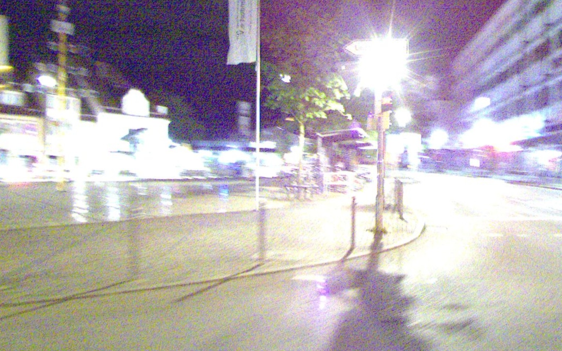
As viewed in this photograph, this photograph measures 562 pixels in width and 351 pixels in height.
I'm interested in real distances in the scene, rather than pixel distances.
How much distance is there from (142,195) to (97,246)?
30.7 ft

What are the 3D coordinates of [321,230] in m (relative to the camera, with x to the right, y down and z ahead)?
(0.81, 1.04, 10.19)

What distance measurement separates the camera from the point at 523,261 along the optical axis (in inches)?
285

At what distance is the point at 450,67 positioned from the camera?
73.5 metres

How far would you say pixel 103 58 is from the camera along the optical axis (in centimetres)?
7092

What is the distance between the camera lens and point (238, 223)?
1112cm

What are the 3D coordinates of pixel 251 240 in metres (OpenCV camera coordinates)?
(-0.49, 1.10, 9.20)

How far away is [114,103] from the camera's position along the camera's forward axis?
64927 mm

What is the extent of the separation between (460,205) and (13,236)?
11.4 meters

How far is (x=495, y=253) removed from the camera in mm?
7866

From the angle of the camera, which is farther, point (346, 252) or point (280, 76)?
point (280, 76)

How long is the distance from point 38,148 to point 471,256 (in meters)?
58.6

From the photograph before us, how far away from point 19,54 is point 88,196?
167ft

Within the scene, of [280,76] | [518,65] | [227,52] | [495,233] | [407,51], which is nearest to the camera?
[495,233]

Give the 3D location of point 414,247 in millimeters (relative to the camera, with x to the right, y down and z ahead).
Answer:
(2305, 1196, 8696)

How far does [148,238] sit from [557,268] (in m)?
6.66

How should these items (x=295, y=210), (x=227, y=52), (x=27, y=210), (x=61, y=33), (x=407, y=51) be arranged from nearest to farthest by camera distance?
(x=407, y=51), (x=295, y=210), (x=27, y=210), (x=227, y=52), (x=61, y=33)

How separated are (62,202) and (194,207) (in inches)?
199

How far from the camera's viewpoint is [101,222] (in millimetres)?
11588

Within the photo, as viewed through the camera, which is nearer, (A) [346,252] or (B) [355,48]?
(A) [346,252]

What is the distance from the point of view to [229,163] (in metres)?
40.6

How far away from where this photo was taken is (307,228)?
1036 centimetres

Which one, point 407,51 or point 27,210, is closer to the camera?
point 407,51
